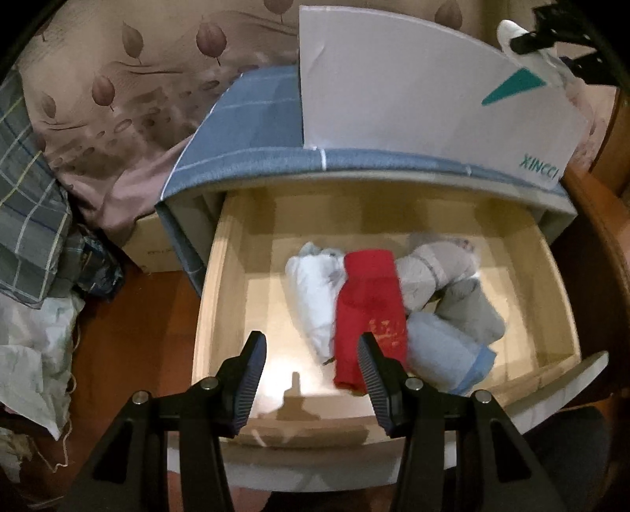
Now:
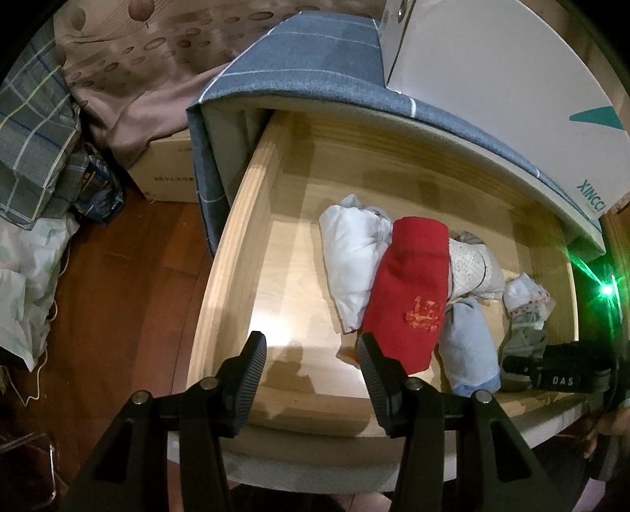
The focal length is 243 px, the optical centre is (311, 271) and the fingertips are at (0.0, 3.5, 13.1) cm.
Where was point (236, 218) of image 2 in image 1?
[209, 286]
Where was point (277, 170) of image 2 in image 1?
[242, 235]
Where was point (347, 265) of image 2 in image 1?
[310, 305]
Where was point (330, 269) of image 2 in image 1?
[300, 312]
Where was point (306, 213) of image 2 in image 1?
[275, 267]
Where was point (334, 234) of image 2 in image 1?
[296, 281]
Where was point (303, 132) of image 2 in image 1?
[262, 194]
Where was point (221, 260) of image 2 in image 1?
[203, 320]
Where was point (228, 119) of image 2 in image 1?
[188, 205]
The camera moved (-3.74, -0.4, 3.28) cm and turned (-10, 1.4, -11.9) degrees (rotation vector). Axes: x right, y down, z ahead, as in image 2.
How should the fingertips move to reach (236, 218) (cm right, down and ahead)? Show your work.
In image 1: (209, 286)
Lens distortion: too large to triangulate
Depth ≈ 15.5 cm
Right of the camera ≈ -5.0 cm
Down from the camera ≈ -3.5 cm
Offset = (right, down, depth) - fingertips = (-5.0, -3.5, 15.5) - (0.0, 3.5, 13.1) = (-5.0, -7.0, 2.4) cm
Is that point where the fingertips would close? no
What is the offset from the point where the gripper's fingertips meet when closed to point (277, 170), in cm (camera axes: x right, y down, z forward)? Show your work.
In image 1: (242, 235)
Lens distortion: small
Corrected for the turn = (242, 235) rotated by (10, -1.4, 11.9) degrees = (246, 175)
Parallax in x = 246 - 277 = -31 px
Pixels from centre = 246 - 311 = -65 px
Depth = (focal length × move right - pixels from centre × move ahead) / parallax = (243 × (-3.74) - (-65) × 3.28) / (-31) = (-908.82 - (-213.2)) / (-31) = -695.62 / (-31) = 22.4 cm
Right of the camera ≈ -3.3 cm
Down from the camera ≈ -9.9 cm
Offset = (right, down, depth) - fingertips = (-3.3, -9.9, 22.4) - (0.0, 3.5, 13.1) = (-3.3, -13.4, 9.3) cm
Is that point where the fingertips would close? no
